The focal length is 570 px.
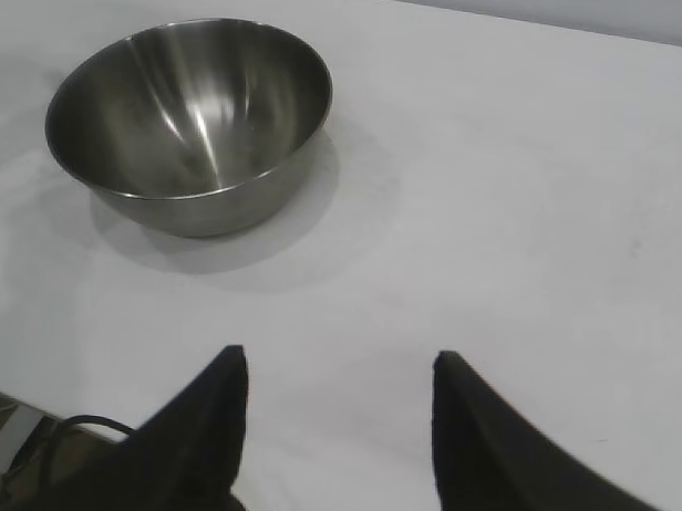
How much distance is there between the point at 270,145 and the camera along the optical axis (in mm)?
373

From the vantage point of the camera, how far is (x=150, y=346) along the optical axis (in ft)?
0.95

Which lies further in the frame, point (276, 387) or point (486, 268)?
point (486, 268)

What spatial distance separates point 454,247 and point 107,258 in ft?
0.65

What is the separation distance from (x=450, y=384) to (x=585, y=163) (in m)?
0.30

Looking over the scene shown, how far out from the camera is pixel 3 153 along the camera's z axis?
0.38 m

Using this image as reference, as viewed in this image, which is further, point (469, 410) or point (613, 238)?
point (613, 238)

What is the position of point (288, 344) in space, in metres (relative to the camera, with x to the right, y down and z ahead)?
(-0.027, 0.045, 0.288)

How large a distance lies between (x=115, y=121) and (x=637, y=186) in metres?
0.33

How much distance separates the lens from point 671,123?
38.8 centimetres

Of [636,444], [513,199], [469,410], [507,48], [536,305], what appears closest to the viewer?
[469,410]

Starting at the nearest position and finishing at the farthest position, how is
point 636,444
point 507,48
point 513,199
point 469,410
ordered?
point 469,410 < point 636,444 < point 513,199 < point 507,48

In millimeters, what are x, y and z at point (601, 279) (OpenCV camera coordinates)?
(141, 13, 309)

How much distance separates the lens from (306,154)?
0.30 m

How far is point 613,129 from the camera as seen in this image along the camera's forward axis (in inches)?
15.15

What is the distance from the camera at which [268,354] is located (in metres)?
0.29

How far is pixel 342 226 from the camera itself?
33.6 cm

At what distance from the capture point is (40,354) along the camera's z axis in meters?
0.29

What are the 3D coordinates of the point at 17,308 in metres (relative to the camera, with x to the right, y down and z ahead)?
(-0.171, 0.028, 0.306)

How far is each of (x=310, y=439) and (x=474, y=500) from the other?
175mm

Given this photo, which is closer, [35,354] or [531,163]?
[35,354]

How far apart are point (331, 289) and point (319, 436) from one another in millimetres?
80

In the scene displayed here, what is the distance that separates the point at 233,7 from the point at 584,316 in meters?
0.39
